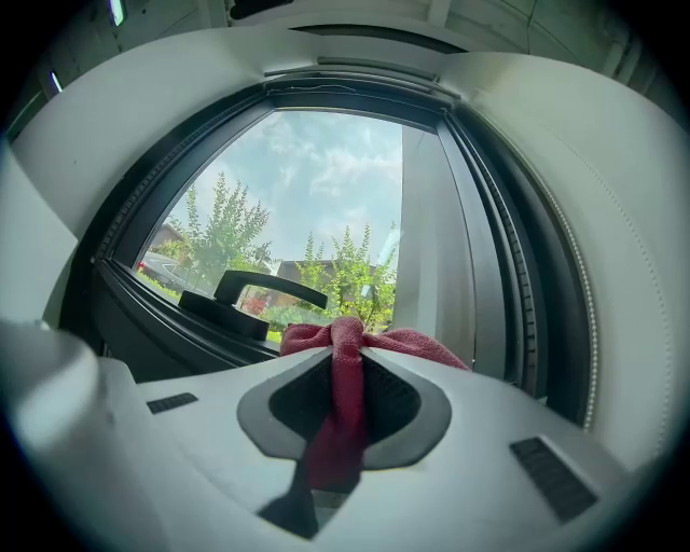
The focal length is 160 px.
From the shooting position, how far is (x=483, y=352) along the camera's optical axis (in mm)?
157

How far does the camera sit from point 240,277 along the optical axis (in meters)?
0.160

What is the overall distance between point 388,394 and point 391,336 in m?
0.042

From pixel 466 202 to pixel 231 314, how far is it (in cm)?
40.4

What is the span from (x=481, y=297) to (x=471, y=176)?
234mm

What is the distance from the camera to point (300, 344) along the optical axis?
11.0 cm

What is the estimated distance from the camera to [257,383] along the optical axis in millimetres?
55

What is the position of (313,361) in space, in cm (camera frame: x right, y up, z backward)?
(-1.9, -5.0, -8.3)

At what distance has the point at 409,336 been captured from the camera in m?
0.107

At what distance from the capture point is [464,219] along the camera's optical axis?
26.2 centimetres

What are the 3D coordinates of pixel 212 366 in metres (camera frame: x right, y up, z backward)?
(-0.100, -0.070, -0.091)

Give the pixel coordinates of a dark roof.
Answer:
[298, 267]

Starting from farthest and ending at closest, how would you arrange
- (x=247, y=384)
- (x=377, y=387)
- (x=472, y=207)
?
(x=472, y=207) > (x=377, y=387) > (x=247, y=384)

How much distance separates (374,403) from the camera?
80mm

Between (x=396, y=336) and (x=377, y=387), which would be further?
(x=396, y=336)

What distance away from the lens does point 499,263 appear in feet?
0.553

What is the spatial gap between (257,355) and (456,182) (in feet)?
1.485

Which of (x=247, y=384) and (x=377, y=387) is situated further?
(x=377, y=387)
